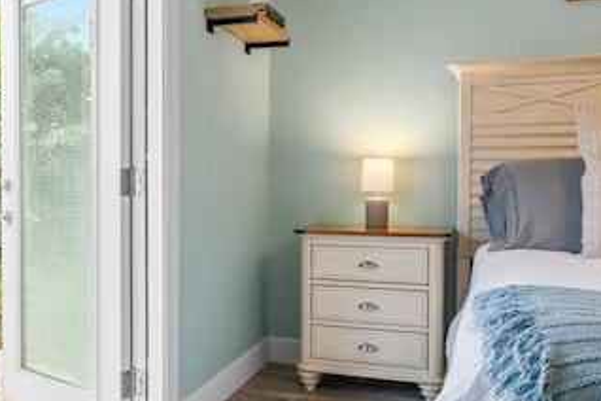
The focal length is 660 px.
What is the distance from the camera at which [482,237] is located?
3171 millimetres

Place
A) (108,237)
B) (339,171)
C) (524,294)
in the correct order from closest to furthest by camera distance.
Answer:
1. (524,294)
2. (108,237)
3. (339,171)

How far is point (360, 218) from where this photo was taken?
11.5 feet

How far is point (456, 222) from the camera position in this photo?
3.34 metres

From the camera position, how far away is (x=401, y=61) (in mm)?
3454

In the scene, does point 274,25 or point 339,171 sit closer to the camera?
point 274,25

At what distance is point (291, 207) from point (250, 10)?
1.16 meters

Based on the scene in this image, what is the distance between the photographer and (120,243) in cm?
236

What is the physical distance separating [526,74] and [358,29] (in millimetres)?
859

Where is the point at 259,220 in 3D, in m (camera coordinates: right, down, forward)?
(-0.22, 0.11, 3.48)

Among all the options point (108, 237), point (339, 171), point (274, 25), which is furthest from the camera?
point (339, 171)

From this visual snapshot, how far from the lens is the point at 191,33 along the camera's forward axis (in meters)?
2.65

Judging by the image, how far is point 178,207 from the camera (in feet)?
8.22

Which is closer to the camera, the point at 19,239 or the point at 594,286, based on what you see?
the point at 594,286

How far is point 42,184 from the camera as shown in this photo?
8.61ft

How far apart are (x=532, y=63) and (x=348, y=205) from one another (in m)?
1.07

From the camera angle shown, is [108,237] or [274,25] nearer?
[108,237]

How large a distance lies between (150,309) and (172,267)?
18cm

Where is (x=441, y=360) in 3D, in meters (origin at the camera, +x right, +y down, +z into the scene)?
(0.63, 0.72, 2.97)

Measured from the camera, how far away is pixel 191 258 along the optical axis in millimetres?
2638

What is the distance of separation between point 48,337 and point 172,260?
666 mm

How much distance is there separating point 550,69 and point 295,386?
1.85 meters

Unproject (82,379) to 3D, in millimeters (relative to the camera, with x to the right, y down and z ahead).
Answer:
(-853, 696, 2471)
